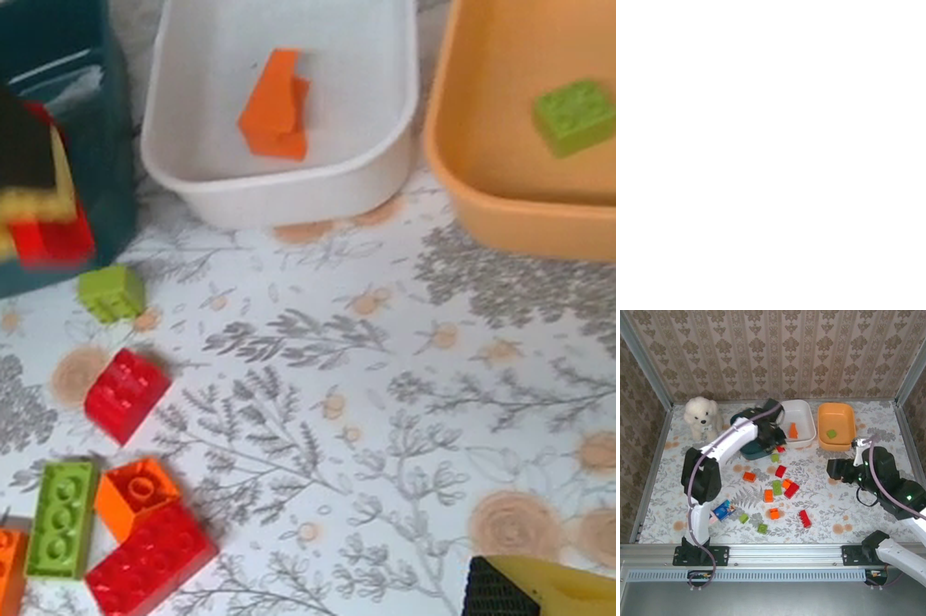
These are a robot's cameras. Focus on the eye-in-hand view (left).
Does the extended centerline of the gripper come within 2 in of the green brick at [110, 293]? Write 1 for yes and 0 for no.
0
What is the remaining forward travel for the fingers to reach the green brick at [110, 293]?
around 0.331 m
